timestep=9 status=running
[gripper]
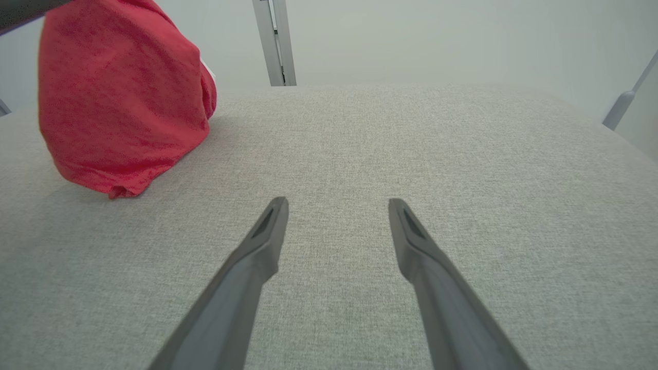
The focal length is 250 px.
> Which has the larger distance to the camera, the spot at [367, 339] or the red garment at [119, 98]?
The red garment at [119, 98].
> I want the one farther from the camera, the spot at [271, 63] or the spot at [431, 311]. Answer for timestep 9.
The spot at [271, 63].
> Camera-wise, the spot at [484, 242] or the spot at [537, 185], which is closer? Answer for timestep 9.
The spot at [484, 242].
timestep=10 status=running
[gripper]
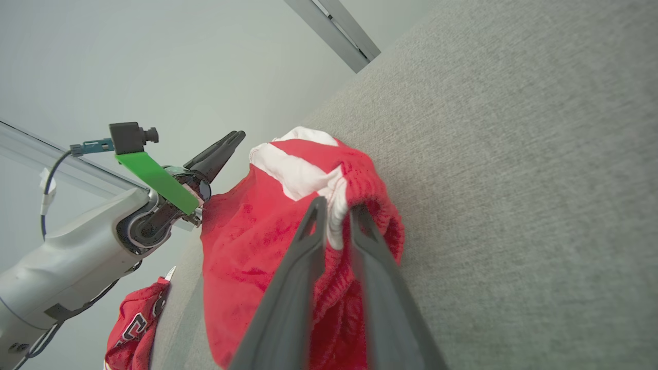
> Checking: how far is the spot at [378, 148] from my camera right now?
7.1 inches.
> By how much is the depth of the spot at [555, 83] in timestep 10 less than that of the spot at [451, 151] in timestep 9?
5.6 inches.
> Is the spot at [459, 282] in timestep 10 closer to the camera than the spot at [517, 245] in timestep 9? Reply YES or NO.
YES.
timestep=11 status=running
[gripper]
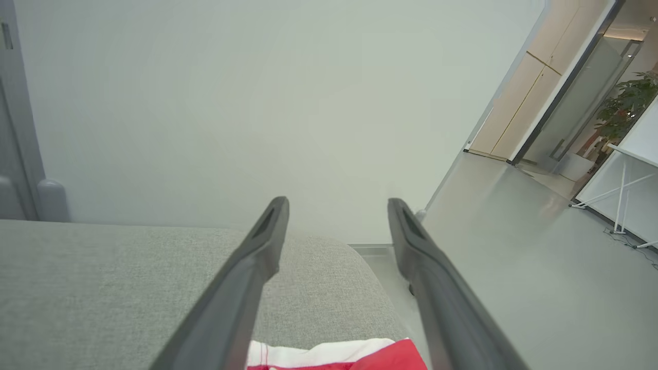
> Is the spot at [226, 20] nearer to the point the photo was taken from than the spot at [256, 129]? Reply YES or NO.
YES.
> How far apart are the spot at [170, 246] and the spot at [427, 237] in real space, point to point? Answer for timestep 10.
44.1 inches.
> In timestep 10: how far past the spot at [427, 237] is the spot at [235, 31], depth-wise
17.1 inches.
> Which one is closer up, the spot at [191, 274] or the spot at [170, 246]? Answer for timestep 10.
The spot at [191, 274].
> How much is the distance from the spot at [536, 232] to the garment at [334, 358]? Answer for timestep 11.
87.5 inches.
